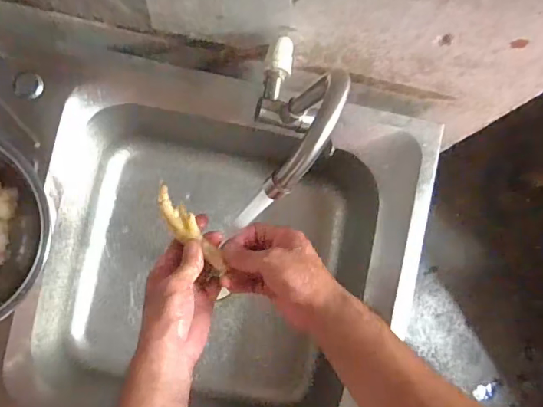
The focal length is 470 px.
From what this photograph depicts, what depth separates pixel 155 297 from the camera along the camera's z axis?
449 mm

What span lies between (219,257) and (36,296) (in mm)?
282

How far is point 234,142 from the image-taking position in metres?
0.758

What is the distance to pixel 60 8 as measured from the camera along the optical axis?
59.1 cm

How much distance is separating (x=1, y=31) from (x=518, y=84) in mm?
638

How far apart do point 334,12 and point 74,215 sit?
434 millimetres

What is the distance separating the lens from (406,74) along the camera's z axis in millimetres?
609

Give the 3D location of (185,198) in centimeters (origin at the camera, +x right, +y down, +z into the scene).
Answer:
(-14.6, -0.6, 77.5)

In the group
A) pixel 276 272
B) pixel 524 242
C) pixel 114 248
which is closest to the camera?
pixel 276 272

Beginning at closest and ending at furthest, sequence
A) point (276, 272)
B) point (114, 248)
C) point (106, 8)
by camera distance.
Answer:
point (276, 272) < point (106, 8) < point (114, 248)

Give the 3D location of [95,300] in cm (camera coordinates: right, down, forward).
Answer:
(-28.7, 15.9, 72.1)

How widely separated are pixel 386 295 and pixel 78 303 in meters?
0.459

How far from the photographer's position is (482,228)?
6.140ft

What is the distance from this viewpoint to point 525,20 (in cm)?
47.3

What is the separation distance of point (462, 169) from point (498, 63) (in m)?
1.458

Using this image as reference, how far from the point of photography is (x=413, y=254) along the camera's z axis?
621mm

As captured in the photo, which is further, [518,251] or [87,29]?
[518,251]

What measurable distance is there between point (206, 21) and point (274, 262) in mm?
302

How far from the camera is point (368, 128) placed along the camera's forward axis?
0.645 meters

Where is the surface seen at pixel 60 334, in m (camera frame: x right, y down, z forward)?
(-0.318, 0.197, 0.655)

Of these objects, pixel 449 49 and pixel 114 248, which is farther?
pixel 114 248

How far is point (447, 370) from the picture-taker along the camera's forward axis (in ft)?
4.703

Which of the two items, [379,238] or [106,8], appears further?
[379,238]
